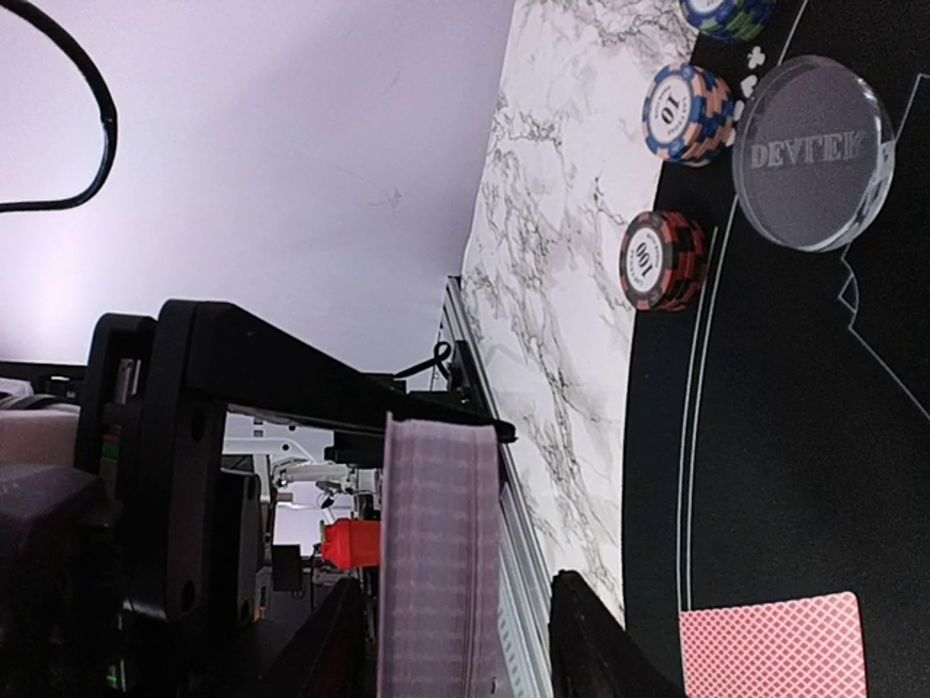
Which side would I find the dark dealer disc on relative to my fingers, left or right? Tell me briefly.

Right!

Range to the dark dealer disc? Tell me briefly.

11.0 centimetres from the camera.

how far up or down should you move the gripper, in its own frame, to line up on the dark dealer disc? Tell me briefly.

Approximately 9.3 centimetres up.

